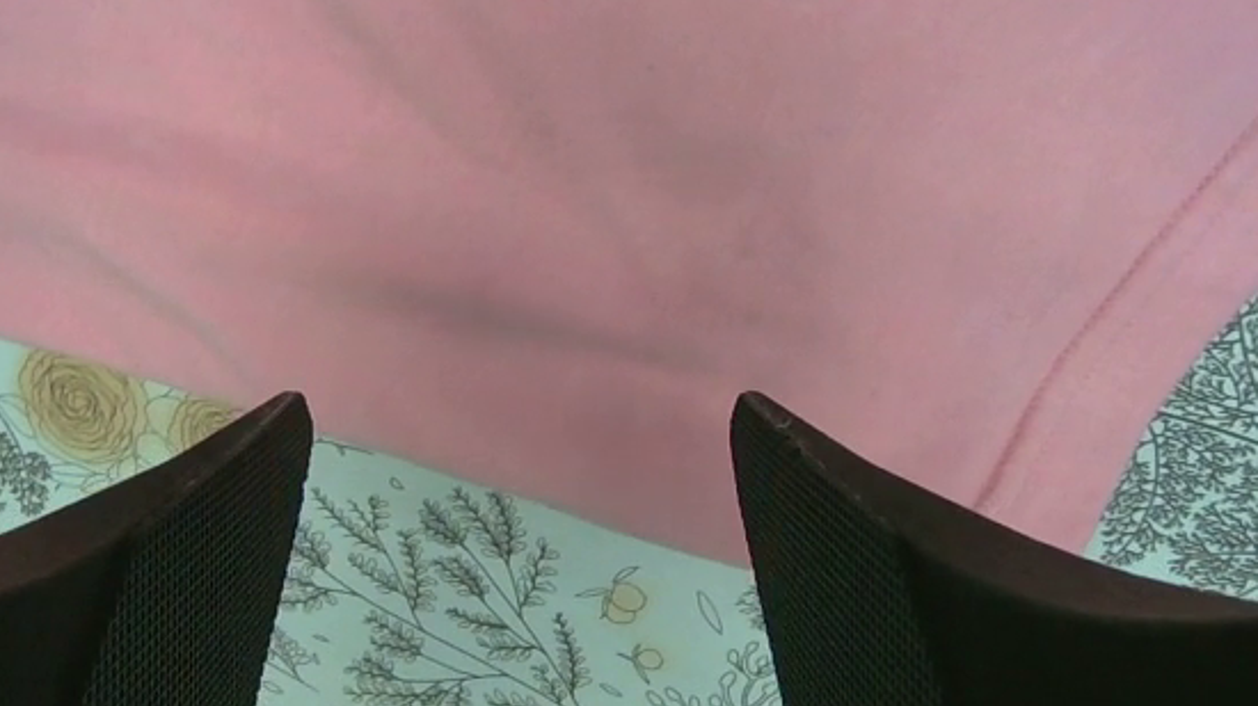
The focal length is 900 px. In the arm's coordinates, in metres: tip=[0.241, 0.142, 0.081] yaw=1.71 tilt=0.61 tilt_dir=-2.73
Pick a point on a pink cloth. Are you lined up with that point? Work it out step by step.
Pink cloth: at (518, 101)
Going straight down, the gripper lands at: (578, 293)
Offset right in the image: about -0.014 m
Offset up in the image: about 0.045 m
Image right, in the arm's axes = (cos(yaw), sin(yaw)) = (cos(1.71), sin(1.71)) = (-0.139, 0.990)
Image up, in the arm's axes = (-sin(yaw), cos(yaw)) = (-0.990, -0.139)
Move = offset right * image right + offset up * image up = -0.014 * (-0.139, 0.990) + 0.045 * (-0.990, -0.139) = (-0.043, -0.020) m
Goal = tip + move = (0.241, 0.142) + (-0.043, -0.020) = (0.198, 0.122) m
Length of the move = sqrt((-0.043)^2 + (-0.020)^2) = 0.047 m
Lined up (within 0.02 m)? 0.047 >= 0.02, so no
